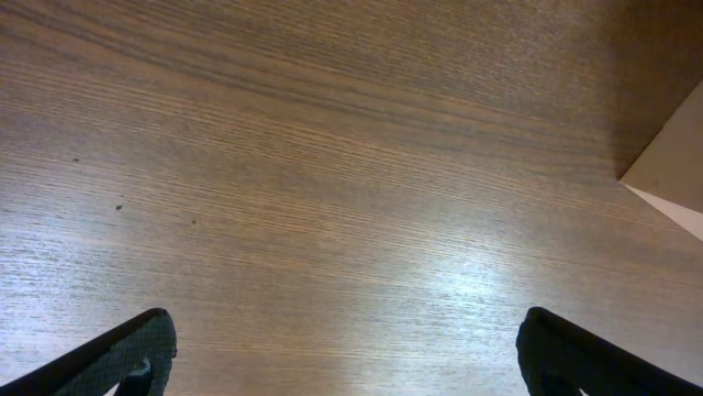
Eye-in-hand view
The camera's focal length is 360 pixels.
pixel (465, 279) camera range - 26 cm.
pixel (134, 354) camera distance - 8 cm.
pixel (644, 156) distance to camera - 25 cm.
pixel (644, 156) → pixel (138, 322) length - 31 cm.
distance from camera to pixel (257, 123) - 20 cm.
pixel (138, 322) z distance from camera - 8 cm.
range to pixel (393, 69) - 20 cm.
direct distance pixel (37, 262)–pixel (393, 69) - 24 cm.
